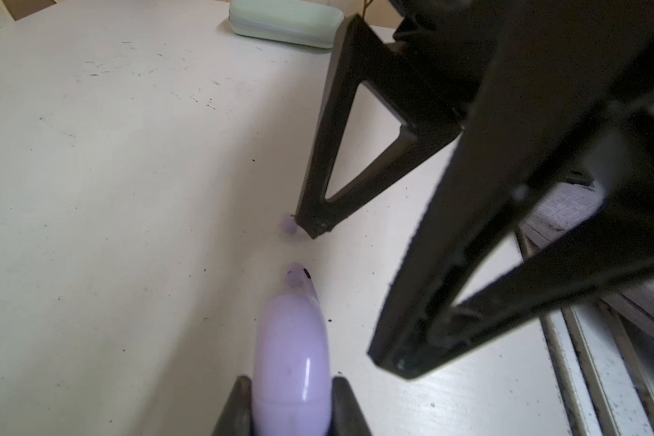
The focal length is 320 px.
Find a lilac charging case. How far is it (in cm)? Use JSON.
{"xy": [291, 374], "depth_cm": 7.7}
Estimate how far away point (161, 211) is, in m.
0.264
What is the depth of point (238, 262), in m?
0.236
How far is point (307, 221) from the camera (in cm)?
13.5
